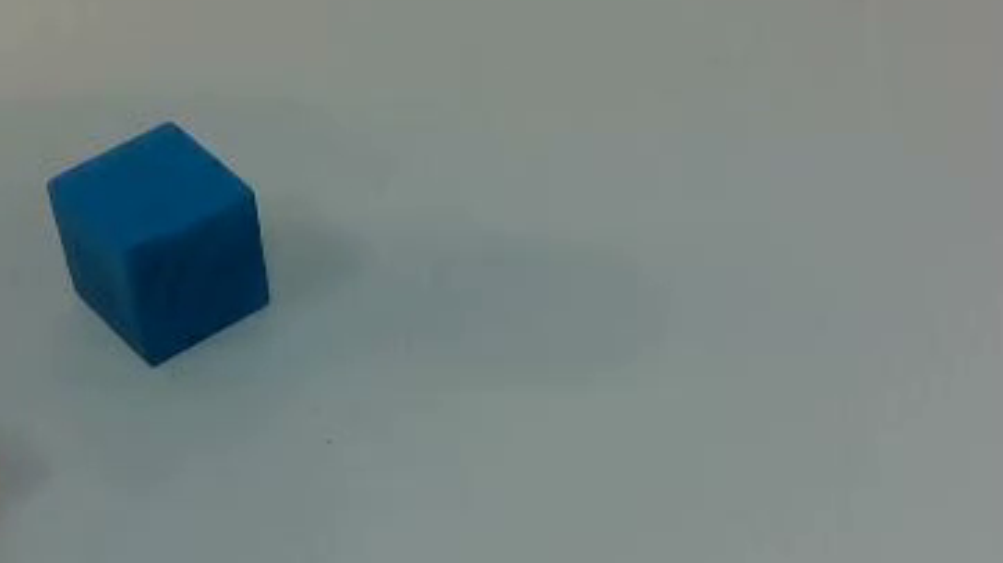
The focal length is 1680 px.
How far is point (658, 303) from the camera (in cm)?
56.4
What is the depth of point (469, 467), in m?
0.522
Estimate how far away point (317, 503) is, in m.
0.515
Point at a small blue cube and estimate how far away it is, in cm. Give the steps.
Location: (159, 226)
Endpoints: (117, 148), (210, 334)
Apparent size = sqrt((210 - 117)^2 + (334 - 148)^2) = 208 px
True size: about 6.7 cm
Depth = focal length * true size / apparent size = 1680 * 6.7 / 208 = 54.1 cm
